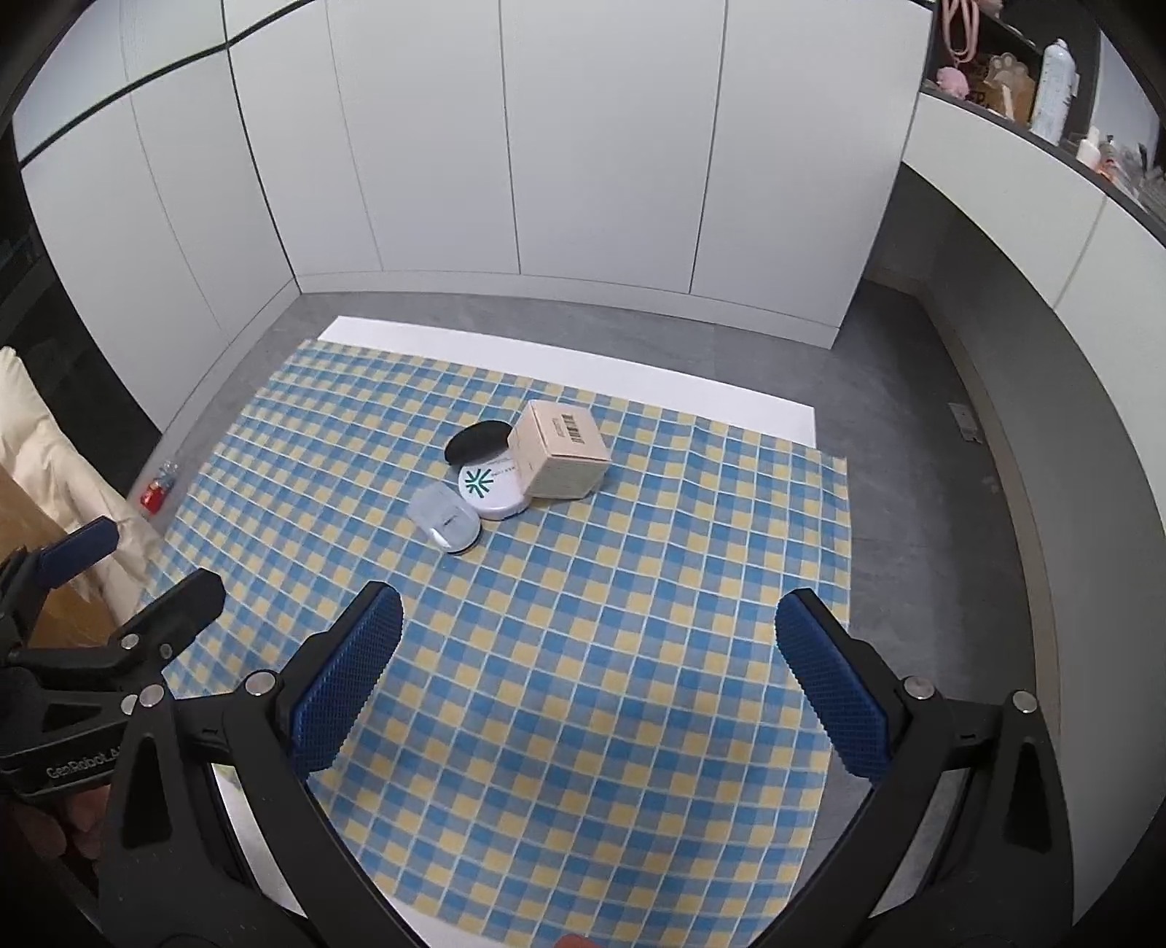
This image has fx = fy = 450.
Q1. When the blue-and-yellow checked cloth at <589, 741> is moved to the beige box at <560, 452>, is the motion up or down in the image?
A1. Up

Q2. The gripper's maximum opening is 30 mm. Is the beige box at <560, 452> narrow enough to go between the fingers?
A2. No

